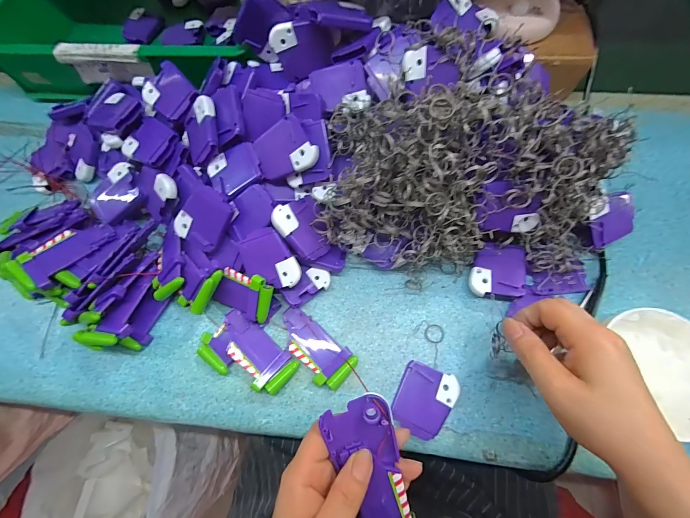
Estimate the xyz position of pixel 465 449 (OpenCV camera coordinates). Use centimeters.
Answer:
(10.9, 17.3, 27.7)

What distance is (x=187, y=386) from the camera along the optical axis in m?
0.303

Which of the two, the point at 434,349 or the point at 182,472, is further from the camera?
the point at 182,472

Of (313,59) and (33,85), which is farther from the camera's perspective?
(33,85)

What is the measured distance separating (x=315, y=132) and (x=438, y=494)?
1.505 feet

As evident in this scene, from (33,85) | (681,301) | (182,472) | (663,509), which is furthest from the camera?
(182,472)

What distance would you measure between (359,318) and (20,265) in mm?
337

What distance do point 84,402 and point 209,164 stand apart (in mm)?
271

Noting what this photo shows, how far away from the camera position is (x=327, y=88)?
31.3 cm

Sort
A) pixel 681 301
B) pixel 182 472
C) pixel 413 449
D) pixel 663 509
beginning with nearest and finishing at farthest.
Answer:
pixel 663 509
pixel 413 449
pixel 681 301
pixel 182 472

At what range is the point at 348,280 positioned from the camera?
0.335 m

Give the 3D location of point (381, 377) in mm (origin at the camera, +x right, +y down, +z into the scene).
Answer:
(36, 117, 299)

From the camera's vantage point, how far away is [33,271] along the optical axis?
0.297m

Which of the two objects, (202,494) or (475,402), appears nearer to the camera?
(475,402)

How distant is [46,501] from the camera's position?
597 millimetres

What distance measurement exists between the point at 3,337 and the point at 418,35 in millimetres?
532

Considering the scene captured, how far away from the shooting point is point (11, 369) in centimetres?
31.5

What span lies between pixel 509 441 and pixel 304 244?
0.867ft

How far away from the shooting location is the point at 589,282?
319 millimetres

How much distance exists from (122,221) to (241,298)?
17.4 cm

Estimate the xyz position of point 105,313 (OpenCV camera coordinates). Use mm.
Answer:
(-234, 53, 297)

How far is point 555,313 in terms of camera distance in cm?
22.6

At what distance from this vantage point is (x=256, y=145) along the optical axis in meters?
0.312
